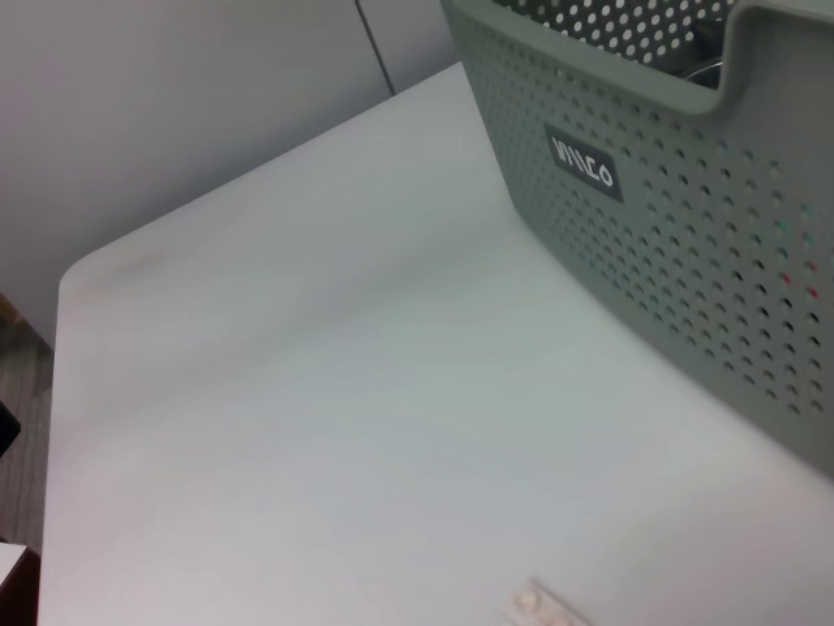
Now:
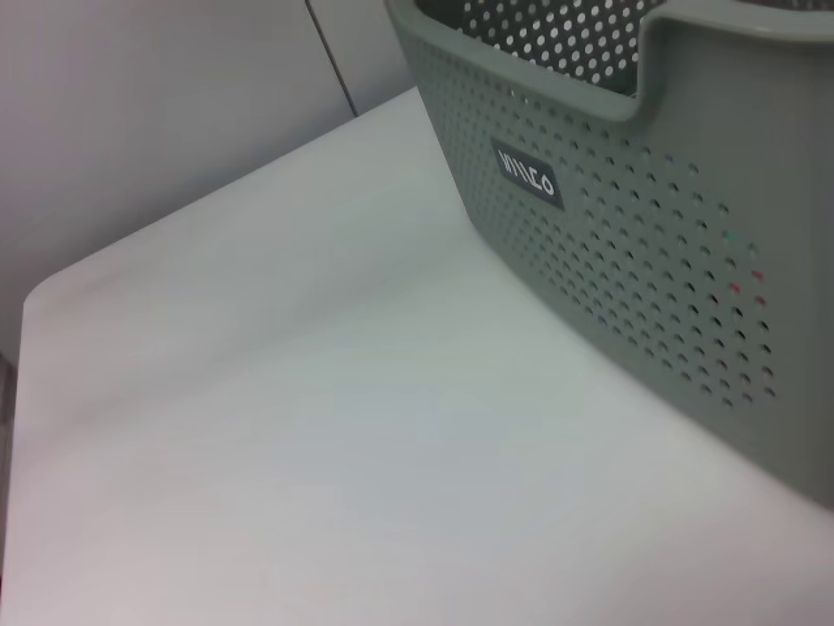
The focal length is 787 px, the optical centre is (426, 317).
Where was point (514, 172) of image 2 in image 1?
[568, 161]
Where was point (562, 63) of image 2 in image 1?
[613, 42]
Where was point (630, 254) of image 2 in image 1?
[694, 252]
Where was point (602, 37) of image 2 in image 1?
[655, 15]
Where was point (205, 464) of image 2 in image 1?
[244, 452]
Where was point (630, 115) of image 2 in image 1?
[709, 108]
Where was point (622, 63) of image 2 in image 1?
[675, 42]
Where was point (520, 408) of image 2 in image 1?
[568, 404]
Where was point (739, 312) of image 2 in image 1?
[815, 317]
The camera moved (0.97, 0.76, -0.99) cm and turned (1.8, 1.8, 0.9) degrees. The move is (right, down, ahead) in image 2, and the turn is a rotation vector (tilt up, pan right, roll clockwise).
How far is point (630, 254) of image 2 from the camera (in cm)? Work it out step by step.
Match in image 1: (694, 252)
Lens distortion: small
Corrected for the turn = (694, 252) rotated by (-1.8, -1.8, -0.9) degrees = (665, 273)
Shift in x = 665 - 630 = 35 px
Pixels from centre = 665 - 426 = 239 px
Depth = (focal length * move right - pixels from centre * move ahead) / shift = (787 * 0.97 - 239 * (-0.99)) / 35 = (763.39 - (-236.61)) / 35 = 1000 / 35 = 28.6 cm
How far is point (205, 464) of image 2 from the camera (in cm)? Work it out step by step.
Match in image 1: (244, 452)
Lens distortion: small
Corrected for the turn = (244, 452) rotated by (-1.8, -1.8, -0.9) degrees = (219, 482)
Shift in y = 482 - 464 = 18 px
Pixels from centre = 482 - 317 = 165 px
Depth = (focal length * move down - pixels from centre * move ahead) / shift = (787 * 0.76 - 165 * (-0.99)) / 18 = (598.12 - (-163.35)) / 18 = 761.47 / 18 = 42.3 cm
